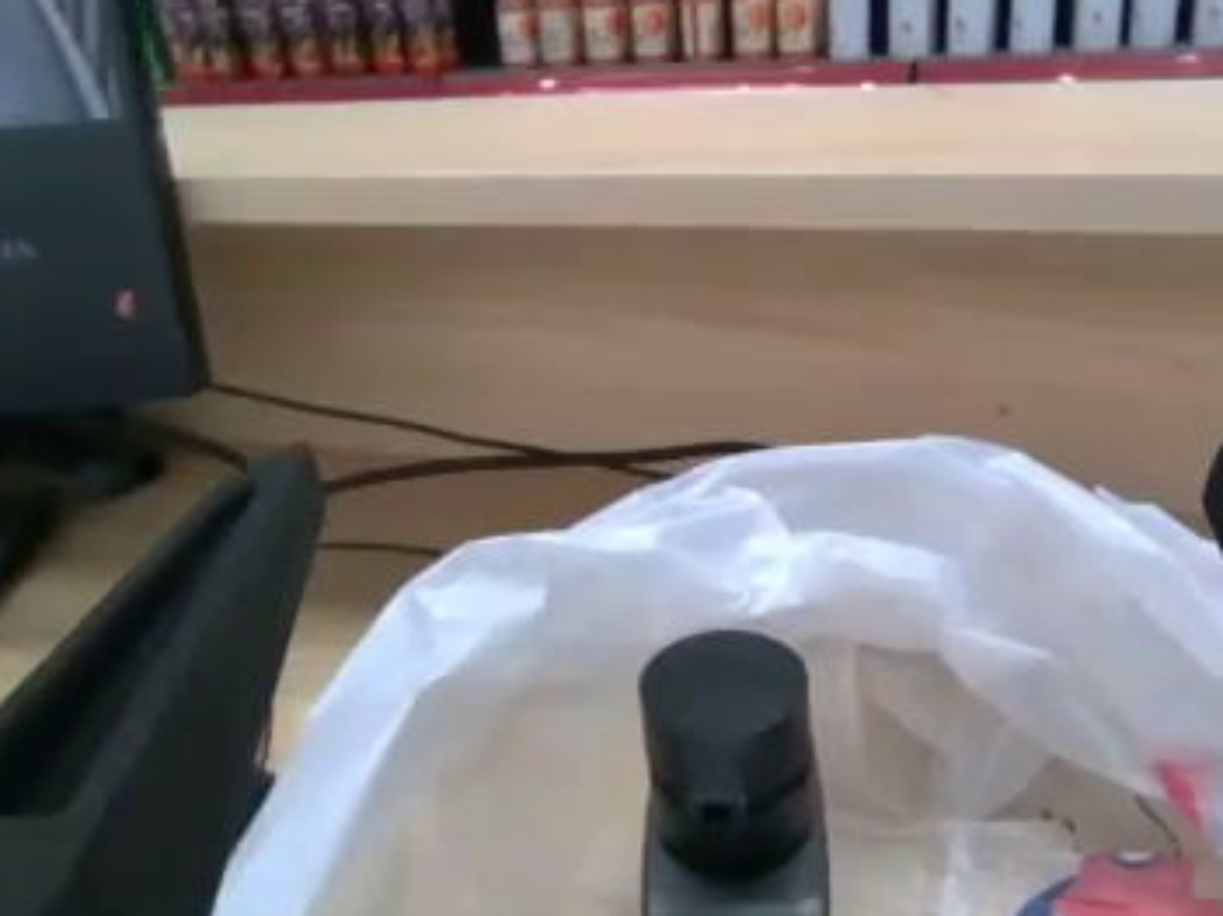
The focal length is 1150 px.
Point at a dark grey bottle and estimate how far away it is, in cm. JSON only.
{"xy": [736, 813], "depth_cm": 20.2}
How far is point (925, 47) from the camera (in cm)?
173.6
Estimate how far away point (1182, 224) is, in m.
0.35
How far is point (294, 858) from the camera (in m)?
0.20
